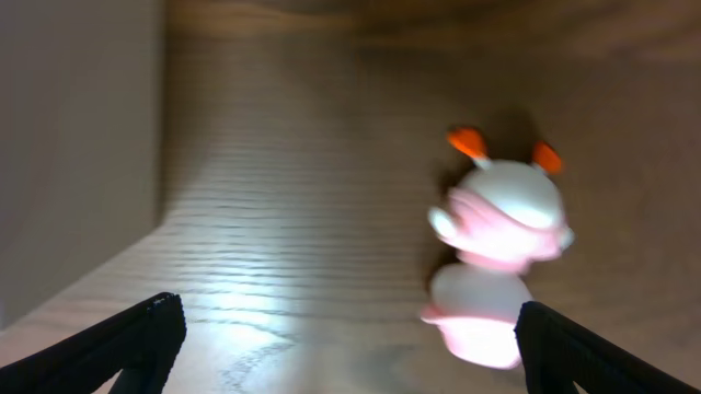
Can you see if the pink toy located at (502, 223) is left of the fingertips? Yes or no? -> No.
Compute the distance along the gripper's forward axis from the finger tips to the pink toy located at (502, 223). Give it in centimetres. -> I'd say 7.4 cm.
